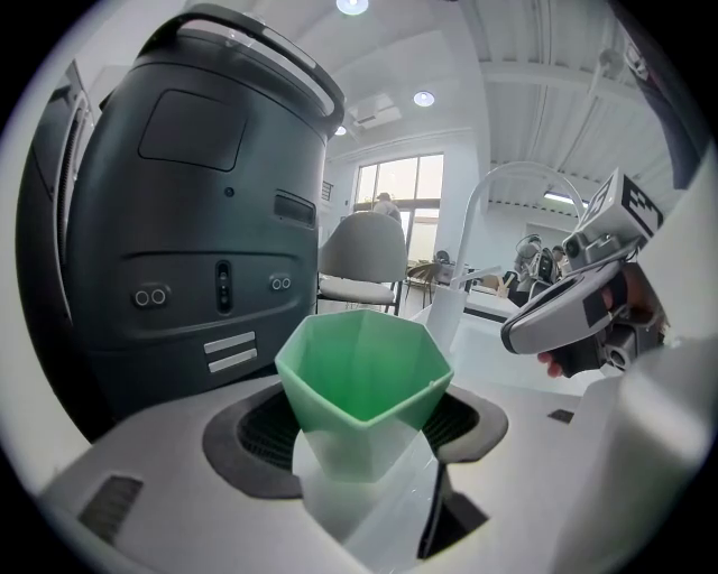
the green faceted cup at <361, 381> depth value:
11.0cm.
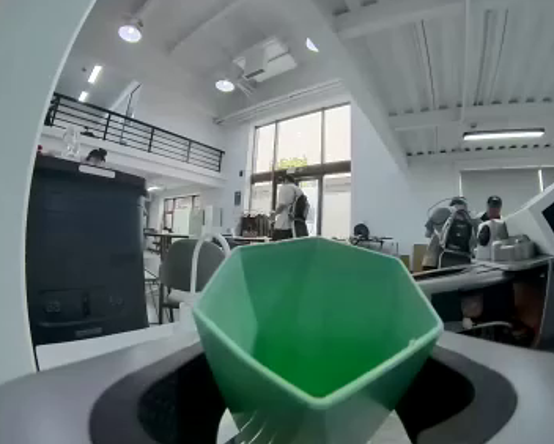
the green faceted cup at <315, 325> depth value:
11.1cm.
